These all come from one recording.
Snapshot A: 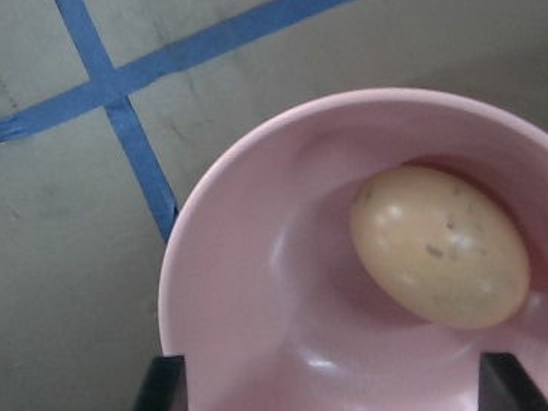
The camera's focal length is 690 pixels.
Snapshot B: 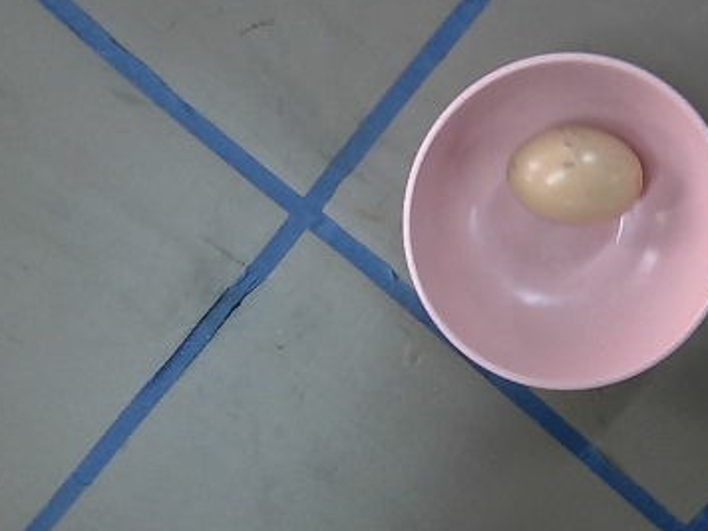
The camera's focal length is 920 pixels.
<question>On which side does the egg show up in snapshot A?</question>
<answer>right</answer>
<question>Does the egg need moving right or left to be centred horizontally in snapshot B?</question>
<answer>left</answer>
